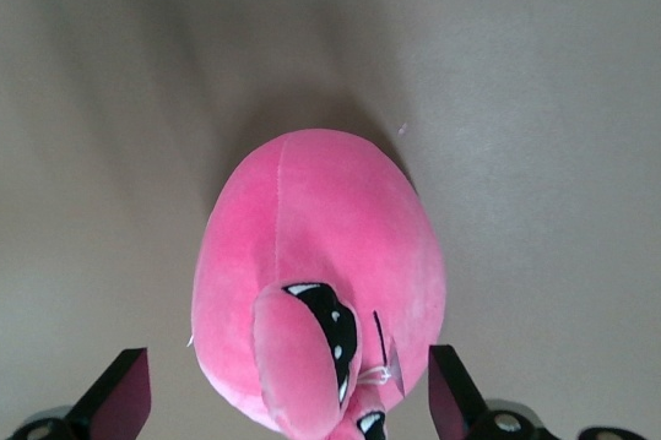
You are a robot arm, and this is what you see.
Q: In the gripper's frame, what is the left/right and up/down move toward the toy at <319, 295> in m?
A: right by 0.011 m, up by 0.007 m
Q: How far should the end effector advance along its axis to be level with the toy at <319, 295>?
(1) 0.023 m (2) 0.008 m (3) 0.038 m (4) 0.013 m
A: (3)
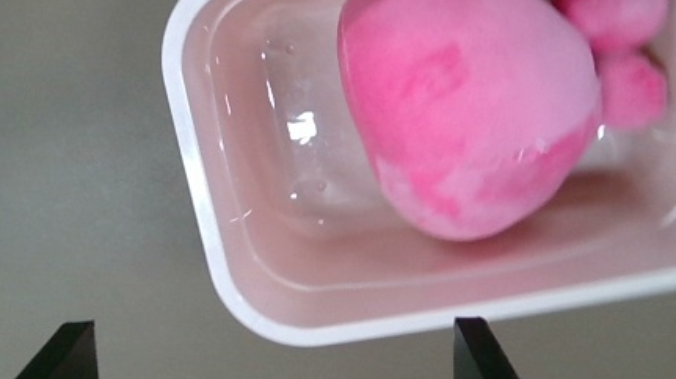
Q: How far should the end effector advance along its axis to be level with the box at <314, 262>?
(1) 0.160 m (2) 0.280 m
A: (2)
